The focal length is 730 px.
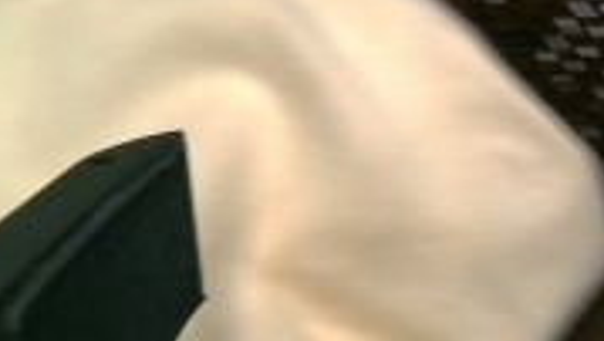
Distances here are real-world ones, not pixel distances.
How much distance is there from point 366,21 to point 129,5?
0.199 ft

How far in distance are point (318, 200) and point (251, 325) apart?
0.032 m

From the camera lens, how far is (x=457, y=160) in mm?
172

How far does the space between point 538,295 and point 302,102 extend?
0.074 m

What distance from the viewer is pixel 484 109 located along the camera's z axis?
0.175 meters

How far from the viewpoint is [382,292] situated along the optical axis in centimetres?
17.4

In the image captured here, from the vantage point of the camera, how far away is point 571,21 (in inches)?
8.17

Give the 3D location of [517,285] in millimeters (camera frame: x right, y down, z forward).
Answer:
(52, 28, 171)

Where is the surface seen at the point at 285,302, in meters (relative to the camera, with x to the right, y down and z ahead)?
(-0.003, 0.031, 0.177)

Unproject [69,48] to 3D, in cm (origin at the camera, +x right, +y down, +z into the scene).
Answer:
(-5.7, -3.1, 20.1)

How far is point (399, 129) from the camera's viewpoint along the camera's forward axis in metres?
0.173

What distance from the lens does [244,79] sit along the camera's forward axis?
0.612 ft

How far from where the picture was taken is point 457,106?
0.175m

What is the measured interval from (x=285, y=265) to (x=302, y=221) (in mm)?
11

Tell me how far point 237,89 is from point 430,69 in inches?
1.87

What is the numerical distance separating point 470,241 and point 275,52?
0.066 metres

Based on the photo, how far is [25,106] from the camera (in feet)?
0.666

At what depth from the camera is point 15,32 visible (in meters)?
0.209
